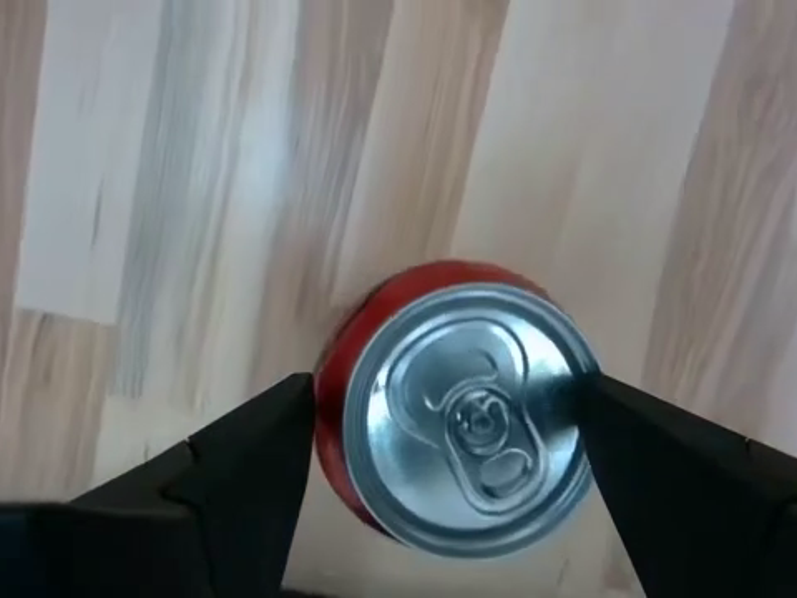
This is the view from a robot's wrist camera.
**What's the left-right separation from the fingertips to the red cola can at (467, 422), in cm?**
Right 0.4 cm.

